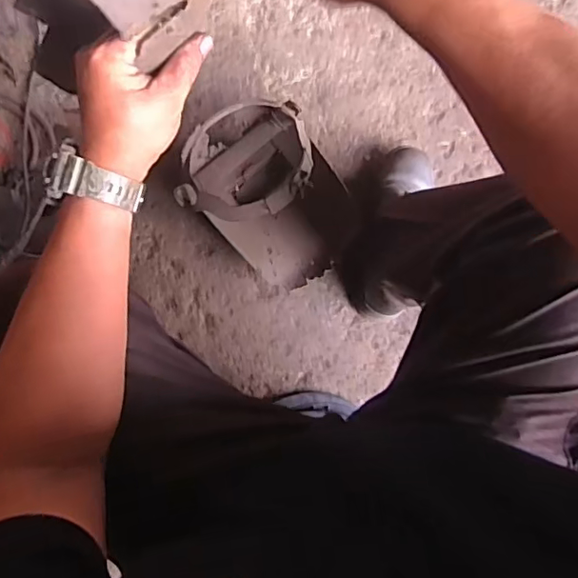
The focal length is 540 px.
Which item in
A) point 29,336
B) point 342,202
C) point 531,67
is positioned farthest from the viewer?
point 342,202

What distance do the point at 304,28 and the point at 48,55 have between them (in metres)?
0.580

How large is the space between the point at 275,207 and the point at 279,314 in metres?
0.231

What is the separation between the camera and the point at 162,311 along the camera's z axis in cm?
89.3

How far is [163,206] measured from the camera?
2.917 ft

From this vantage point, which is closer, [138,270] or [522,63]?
[522,63]

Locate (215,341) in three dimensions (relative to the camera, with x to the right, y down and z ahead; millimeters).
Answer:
(-123, 87, 907)

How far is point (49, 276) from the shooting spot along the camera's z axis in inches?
14.92

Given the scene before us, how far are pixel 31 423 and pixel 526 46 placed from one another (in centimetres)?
39.3

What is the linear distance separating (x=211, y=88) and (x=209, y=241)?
25.9 centimetres

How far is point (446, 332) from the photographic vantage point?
0.559 meters

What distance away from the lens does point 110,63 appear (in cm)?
36.9

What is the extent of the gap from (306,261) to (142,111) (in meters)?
0.542

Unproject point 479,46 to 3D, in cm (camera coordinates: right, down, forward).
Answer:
(11.8, -15.1, 33.9)

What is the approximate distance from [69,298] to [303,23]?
2.427 ft

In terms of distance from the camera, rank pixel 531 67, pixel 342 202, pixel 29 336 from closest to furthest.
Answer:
pixel 531 67 < pixel 29 336 < pixel 342 202

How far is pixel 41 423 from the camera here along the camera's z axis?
0.365 metres

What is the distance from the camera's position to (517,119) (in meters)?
0.341

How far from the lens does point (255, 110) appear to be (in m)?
0.863

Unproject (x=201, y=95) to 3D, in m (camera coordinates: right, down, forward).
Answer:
(-0.148, -0.326, 0.906)

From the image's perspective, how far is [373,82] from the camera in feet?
3.097

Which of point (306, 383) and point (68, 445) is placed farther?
point (306, 383)
